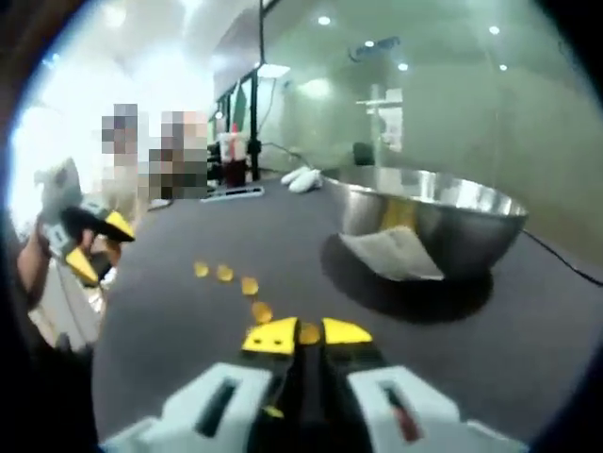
Of the two, the spot at pixel (366, 296) and the spot at pixel (322, 133), which is closest to the camera?
A: the spot at pixel (366, 296) B: the spot at pixel (322, 133)
A
What is the distance between the camera and the spot at pixel (377, 244)?
A: 3.0cm B: 1.5cm C: 5.9cm D: 11.5cm
D
Please report the distance between the lens and the spot at pixel (337, 177).
A: 42.9cm B: 19.9cm C: 92.7cm D: 9.2cm
B
From the camera, how far is the spot at pixel (396, 310)?
A: 94.6cm B: 25.7cm C: 49.3cm D: 13.4cm
D
is the spot at pixel (359, 269) more distant from the lens than the spot at pixel (169, 300)
A: Yes B: No
A
